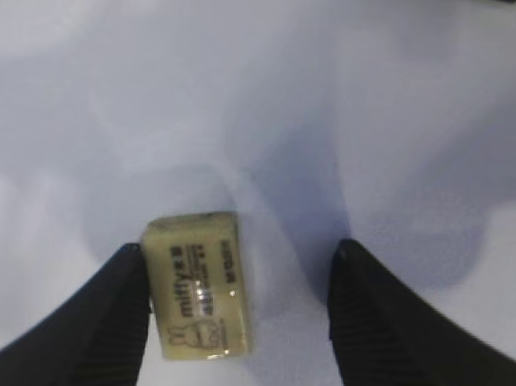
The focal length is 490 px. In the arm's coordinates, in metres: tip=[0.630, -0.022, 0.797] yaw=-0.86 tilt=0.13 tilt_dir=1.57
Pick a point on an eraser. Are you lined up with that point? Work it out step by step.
Eraser: pixel (192, 254)
Going straight down, the gripper lands at: (235, 255)
Error right in the image ≈ -0.009 m
Error up in the image ≈ 0.005 m
Image right, in the arm's axes = (cos(yaw), sin(yaw)) = (cos(-0.86), sin(-0.86)) = (0.652, -0.758)
Image up, in the arm's axes = (-sin(yaw), cos(yaw)) = (0.758, 0.652)
Move = error right * image right + error up * image up = -0.009 * (0.652, -0.758) + 0.005 * (0.758, 0.652) = (-0.002, 0.010) m
Target = tip + move = (0.630, -0.022) + (-0.002, 0.010) = (0.628, -0.012) m
Length of the move = sqrt((-0.002)^2 + 0.010^2) = 0.010 m
Lined up (within 0.02 m)? 0.010 < 0.02, so yes
